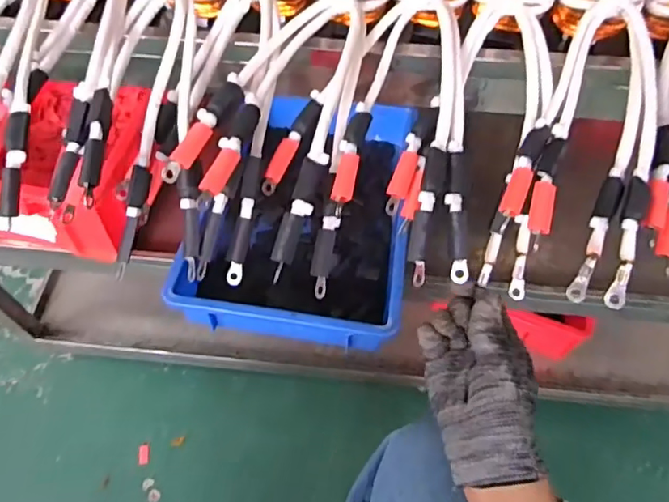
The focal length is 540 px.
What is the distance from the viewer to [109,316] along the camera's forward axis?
3.923 ft

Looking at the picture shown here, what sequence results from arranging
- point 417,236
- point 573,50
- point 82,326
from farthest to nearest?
point 82,326
point 573,50
point 417,236

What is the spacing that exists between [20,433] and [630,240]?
50.45 inches

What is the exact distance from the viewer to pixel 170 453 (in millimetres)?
1178

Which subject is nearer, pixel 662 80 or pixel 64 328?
pixel 662 80

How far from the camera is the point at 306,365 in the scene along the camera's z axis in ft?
3.97

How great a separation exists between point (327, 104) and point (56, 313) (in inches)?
41.23

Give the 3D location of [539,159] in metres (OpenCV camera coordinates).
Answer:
(0.143, -0.064, 0.375)

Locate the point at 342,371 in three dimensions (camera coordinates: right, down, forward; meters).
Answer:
(0.017, 0.258, 1.185)

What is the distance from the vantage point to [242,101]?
38.7cm

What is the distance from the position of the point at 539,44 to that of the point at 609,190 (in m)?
0.12

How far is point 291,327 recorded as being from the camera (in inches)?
26.99

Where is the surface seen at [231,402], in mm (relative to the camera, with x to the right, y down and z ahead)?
(-233, 339, 1239)

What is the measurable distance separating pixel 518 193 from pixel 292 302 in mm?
416

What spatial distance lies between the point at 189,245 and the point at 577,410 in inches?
42.98

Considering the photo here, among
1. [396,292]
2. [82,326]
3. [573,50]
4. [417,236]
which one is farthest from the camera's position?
[82,326]

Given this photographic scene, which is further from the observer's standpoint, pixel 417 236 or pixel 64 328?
pixel 64 328

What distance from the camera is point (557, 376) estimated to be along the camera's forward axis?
1191 millimetres

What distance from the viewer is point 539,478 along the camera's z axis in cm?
35.3

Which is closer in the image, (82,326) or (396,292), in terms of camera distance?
(396,292)

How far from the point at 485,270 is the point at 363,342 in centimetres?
30.2

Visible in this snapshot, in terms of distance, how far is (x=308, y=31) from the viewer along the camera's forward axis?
1.387 feet

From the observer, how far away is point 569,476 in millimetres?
1176
